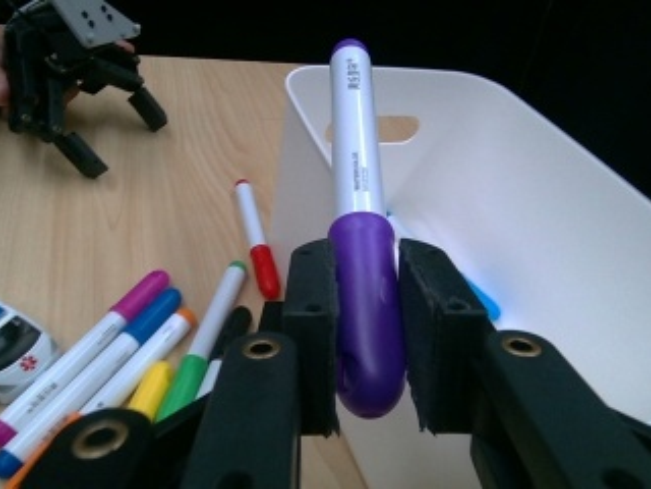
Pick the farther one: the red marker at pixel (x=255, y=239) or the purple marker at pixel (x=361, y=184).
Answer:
The red marker.
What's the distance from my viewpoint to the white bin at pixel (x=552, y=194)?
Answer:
0.307 meters.
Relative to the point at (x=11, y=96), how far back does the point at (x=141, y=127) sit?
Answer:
0.112 meters.
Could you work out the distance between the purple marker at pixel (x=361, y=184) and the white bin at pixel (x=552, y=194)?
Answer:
0.225 meters.
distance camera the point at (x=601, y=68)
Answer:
1.338 meters.
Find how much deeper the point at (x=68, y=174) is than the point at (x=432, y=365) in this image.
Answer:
0.305 meters.
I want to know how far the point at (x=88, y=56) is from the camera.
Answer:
0.365 meters.
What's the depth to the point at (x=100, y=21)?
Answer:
0.341 meters.
